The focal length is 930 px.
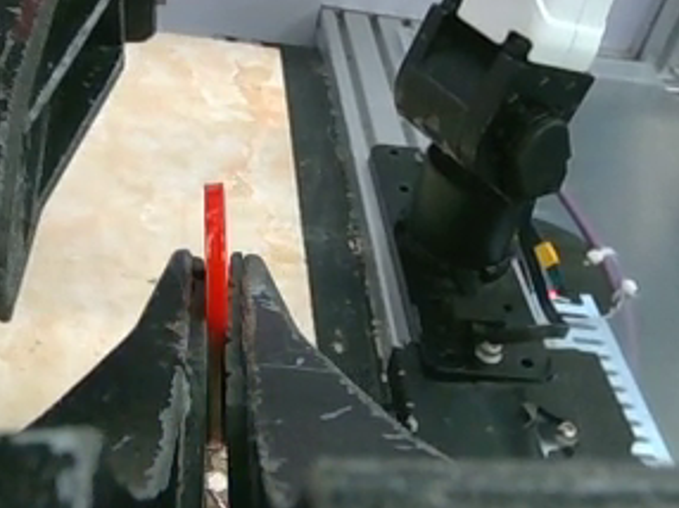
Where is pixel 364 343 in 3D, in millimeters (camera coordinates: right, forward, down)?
(12, 514, 47)

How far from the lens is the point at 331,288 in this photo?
54.3 centimetres

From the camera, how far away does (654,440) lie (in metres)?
0.485

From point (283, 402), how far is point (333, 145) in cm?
57.6

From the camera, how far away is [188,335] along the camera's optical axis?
0.111 meters

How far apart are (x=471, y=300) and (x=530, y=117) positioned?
0.364 ft

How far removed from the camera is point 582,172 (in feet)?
2.195

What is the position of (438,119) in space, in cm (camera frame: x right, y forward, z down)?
(4.9, 47.3, -6.8)

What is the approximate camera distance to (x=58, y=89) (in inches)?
7.96

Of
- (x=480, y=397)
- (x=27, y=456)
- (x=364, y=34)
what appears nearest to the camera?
(x=27, y=456)

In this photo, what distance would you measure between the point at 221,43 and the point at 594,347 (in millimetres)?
357

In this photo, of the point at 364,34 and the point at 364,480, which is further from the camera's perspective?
the point at 364,34

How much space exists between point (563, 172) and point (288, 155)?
0.191 meters

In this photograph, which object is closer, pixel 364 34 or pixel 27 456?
pixel 27 456

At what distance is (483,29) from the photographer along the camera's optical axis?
447 millimetres

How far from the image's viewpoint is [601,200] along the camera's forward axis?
0.649 m

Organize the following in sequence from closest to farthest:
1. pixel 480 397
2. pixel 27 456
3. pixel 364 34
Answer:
pixel 27 456 → pixel 480 397 → pixel 364 34

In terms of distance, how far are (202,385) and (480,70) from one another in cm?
37.5

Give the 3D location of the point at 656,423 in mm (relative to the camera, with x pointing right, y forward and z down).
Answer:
(157, 500, 84)

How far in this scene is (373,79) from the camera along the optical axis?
2.347 ft

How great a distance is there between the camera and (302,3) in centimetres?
77.7

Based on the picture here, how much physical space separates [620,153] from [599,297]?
177 millimetres

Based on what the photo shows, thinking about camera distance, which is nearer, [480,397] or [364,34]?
[480,397]
